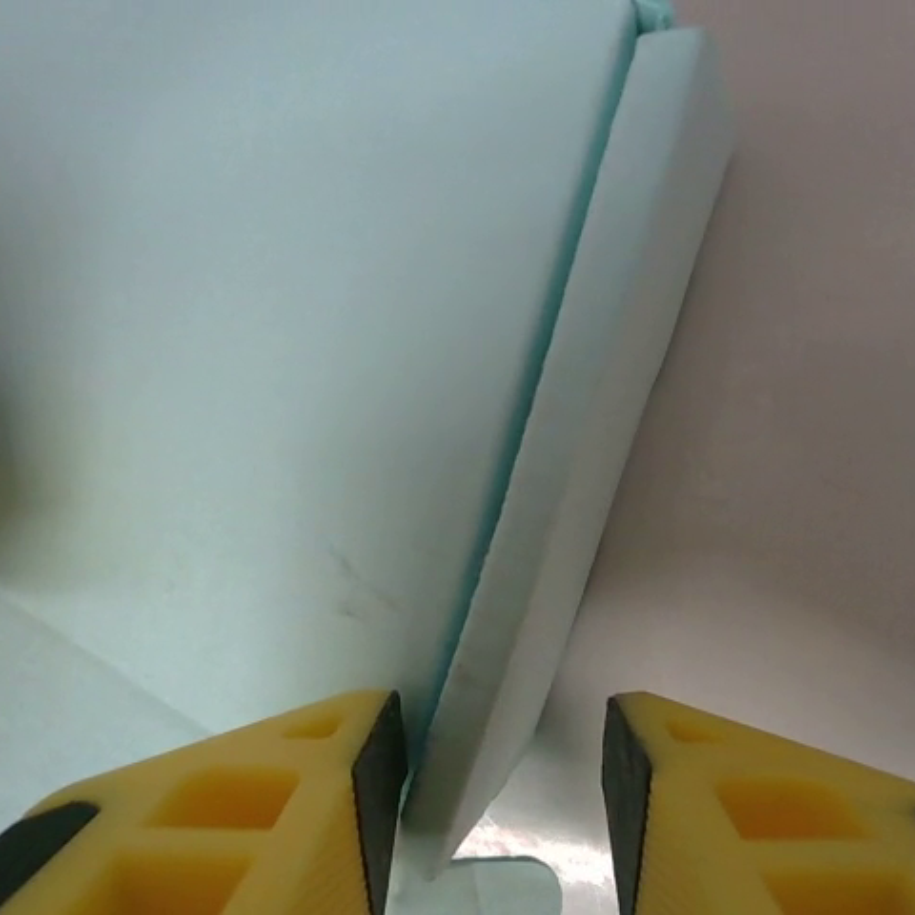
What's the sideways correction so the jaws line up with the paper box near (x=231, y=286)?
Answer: Around 0.037 m to the left.
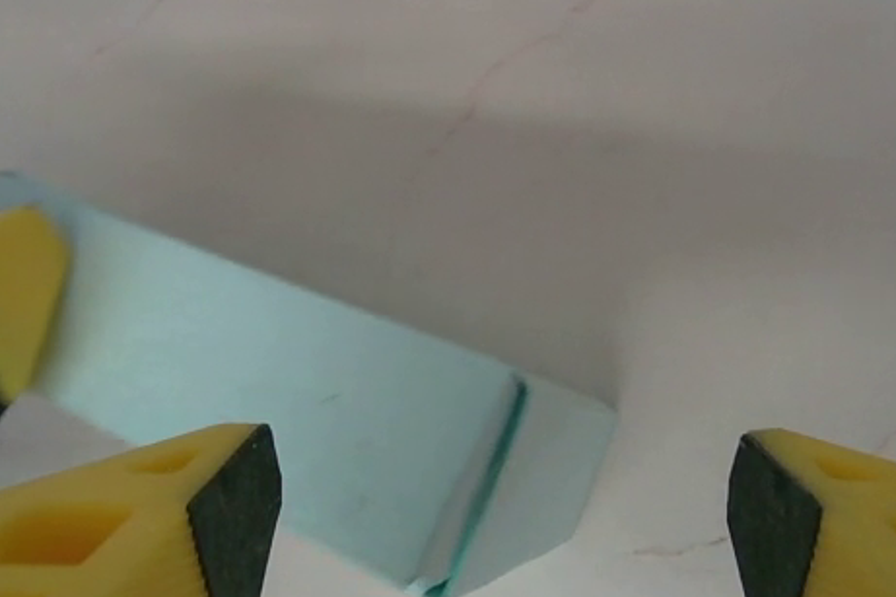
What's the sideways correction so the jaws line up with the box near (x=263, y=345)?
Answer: Around 0.047 m to the left.
